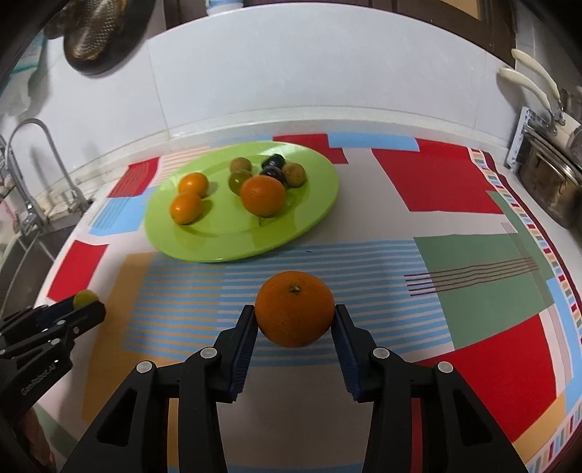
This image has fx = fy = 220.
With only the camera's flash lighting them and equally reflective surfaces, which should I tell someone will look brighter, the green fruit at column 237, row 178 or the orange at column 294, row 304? The orange.
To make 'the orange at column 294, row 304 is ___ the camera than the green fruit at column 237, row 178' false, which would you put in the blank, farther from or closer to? Farther from.
